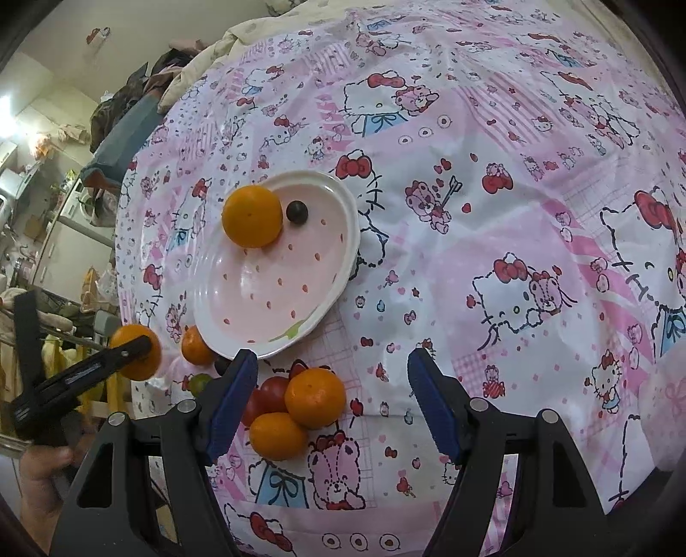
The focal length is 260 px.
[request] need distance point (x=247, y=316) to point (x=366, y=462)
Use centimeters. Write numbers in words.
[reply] seventeen centimetres
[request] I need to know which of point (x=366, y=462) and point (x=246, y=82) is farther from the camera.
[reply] point (x=246, y=82)
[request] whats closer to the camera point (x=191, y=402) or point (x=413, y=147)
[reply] point (x=191, y=402)
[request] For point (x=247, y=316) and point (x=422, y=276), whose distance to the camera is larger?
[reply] point (x=247, y=316)
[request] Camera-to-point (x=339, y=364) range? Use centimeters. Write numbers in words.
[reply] nineteen centimetres
